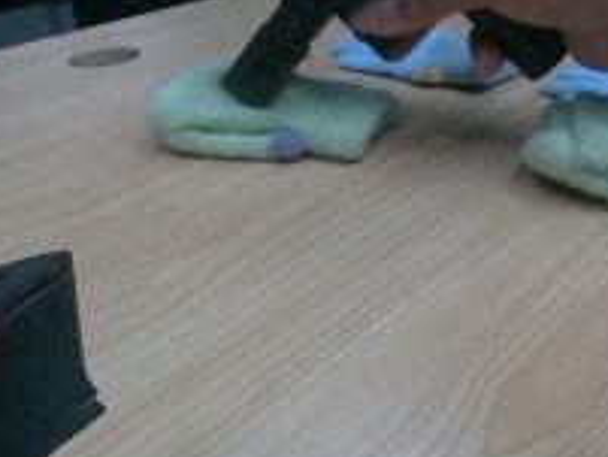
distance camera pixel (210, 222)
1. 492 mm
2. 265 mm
2

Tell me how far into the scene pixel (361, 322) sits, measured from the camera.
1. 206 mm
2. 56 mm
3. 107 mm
1

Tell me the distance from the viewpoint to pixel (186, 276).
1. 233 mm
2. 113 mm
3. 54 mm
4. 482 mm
1

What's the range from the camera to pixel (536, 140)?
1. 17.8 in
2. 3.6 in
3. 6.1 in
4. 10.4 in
4

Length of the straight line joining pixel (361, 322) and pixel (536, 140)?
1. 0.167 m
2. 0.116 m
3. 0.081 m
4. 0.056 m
2

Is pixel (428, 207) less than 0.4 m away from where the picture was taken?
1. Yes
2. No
1

